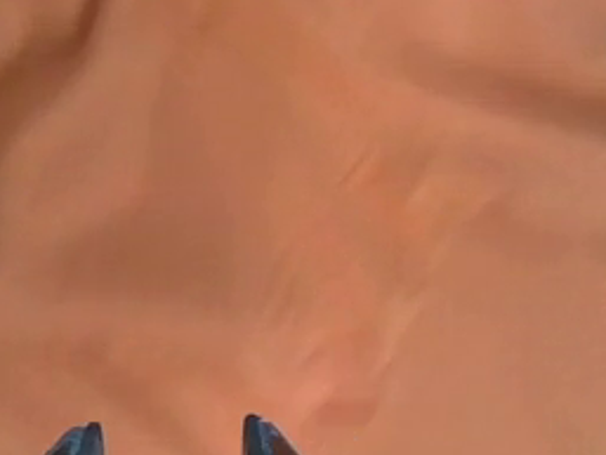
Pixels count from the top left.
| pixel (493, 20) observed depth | 30.1 centimetres |
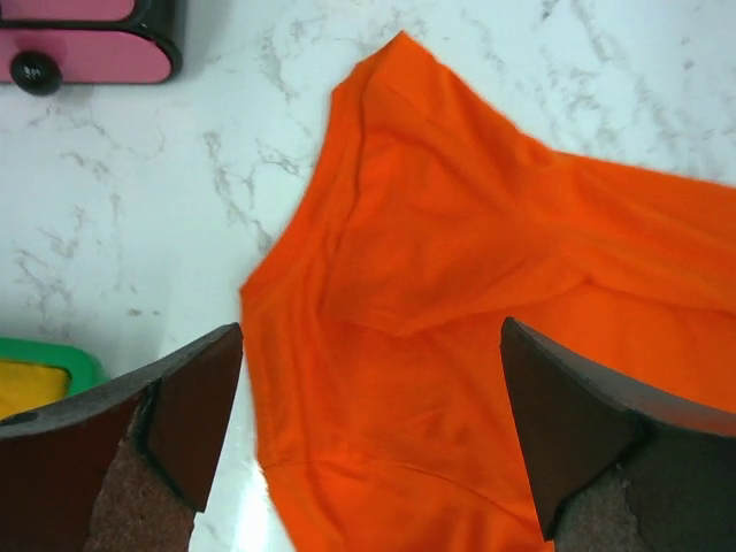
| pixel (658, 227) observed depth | 33.2 centimetres |
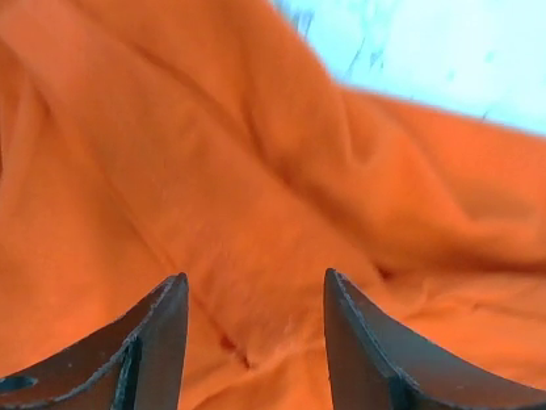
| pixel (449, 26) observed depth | 23.6 centimetres |
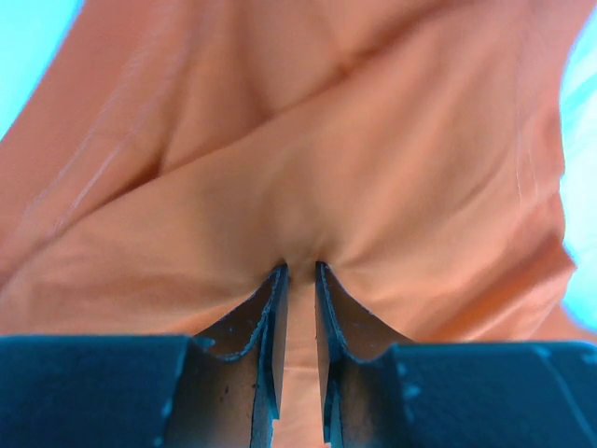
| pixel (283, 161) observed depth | 12.5 centimetres |
